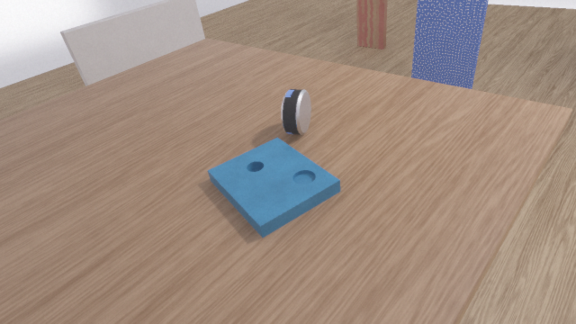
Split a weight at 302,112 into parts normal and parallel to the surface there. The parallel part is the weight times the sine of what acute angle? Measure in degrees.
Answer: 89
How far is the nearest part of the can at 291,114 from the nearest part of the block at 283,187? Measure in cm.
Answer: 2.2
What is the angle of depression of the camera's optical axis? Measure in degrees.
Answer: 36
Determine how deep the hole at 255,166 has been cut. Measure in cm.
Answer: 1.6
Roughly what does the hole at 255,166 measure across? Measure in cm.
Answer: 2.9
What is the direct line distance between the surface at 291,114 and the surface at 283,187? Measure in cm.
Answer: 16.3
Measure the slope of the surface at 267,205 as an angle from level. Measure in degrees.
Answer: 0
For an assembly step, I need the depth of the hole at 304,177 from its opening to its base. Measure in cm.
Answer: 0.7
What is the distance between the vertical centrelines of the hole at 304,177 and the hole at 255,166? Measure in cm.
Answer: 8.9
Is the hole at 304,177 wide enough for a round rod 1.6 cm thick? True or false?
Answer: True.
